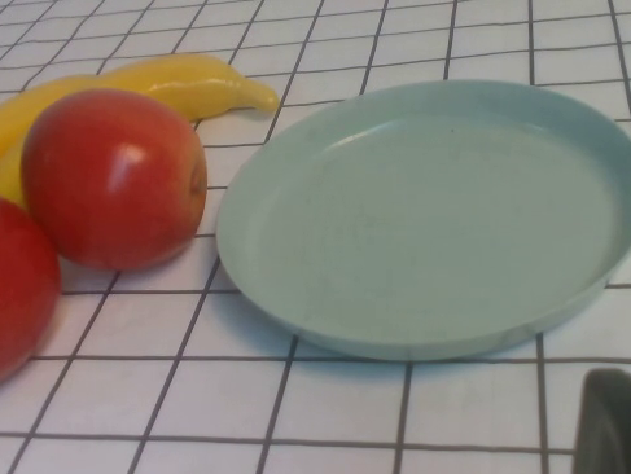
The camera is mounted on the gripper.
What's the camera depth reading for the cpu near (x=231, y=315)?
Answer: no cpu in view
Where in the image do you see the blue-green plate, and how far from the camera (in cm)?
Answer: (x=435, y=215), 36.7 centimetres
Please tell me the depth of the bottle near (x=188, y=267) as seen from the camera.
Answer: not found
